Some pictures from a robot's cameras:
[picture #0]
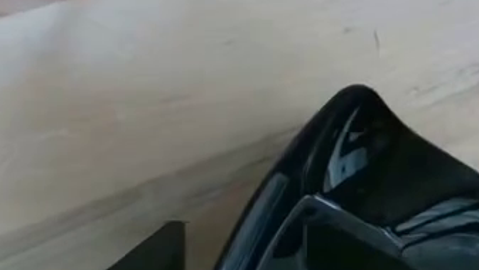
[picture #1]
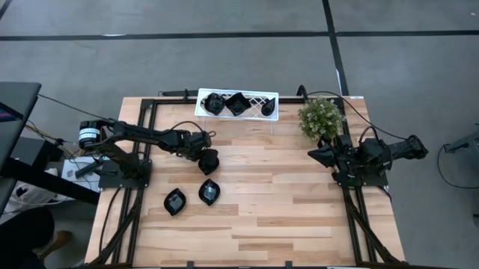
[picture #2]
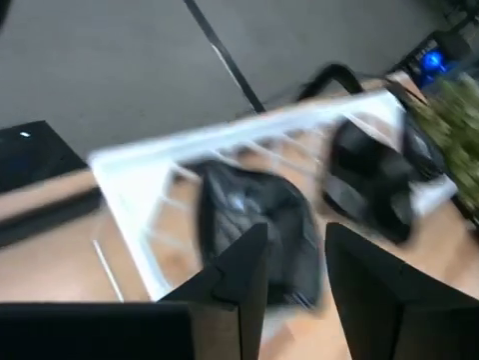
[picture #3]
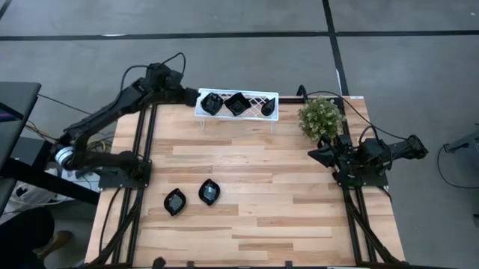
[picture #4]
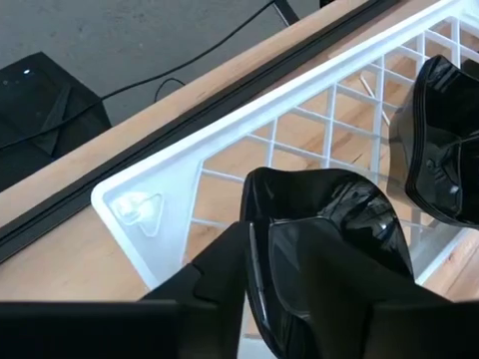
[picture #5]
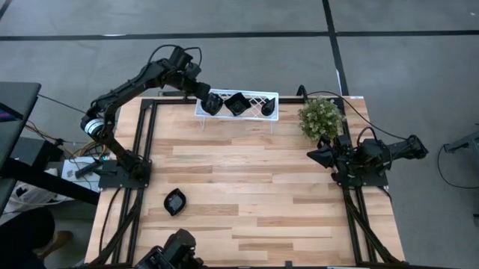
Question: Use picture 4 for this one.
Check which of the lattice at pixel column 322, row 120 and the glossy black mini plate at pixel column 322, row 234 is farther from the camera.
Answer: lattice

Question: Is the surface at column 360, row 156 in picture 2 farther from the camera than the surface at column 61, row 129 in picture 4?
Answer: no

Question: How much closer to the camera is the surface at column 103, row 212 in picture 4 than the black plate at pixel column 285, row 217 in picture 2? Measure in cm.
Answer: 7.6

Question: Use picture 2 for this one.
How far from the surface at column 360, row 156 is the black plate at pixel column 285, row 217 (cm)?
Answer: 10.4

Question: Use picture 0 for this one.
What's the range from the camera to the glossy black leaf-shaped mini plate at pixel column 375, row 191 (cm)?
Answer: 9.9

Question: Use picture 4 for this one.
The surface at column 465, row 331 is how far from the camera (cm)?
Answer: 3.6

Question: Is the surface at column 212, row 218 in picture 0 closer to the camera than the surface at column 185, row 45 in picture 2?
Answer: yes

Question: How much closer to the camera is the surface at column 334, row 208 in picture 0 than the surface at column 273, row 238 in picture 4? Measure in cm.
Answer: 2.4

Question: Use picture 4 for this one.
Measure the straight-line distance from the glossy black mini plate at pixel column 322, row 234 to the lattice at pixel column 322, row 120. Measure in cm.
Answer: 11.6

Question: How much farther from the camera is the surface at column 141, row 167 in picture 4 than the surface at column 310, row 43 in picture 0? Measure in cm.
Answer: 2.4

